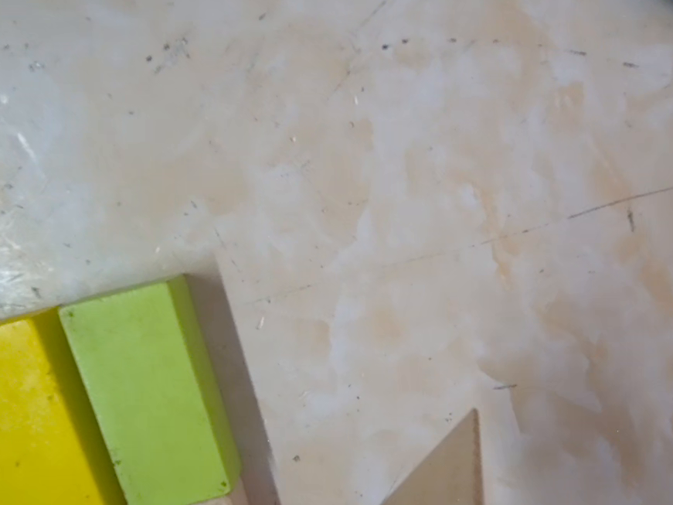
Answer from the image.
More than 40 cm between the camera and point 134,32?
(A) Yes (B) No
B
Looking at this photo, what's the depth of point 128,458?
(A) 27 cm (B) 49 cm (C) 15 cm
C
Depth to point 461,29, please.
(A) 8 cm (B) 4 cm (C) 15 cm (D) 30 cm
C
Point 352,271 is how far from point 461,29?
(A) 4 cm (B) 2 cm (C) 7 cm
C
For this image, is point 352,271 less than 40 cm away from the camera?
(A) No (B) Yes
B
How far does the camera sit from point 299,437?
(A) 17 cm (B) 8 cm (C) 3 cm
A
Where along the depth axis is point 245,180, counting from the camera?
(A) 16 cm (B) 29 cm (C) 54 cm (D) 9 cm
A
10 cm: is point 330,423 farther than that from the camera?
(A) Yes (B) No
A
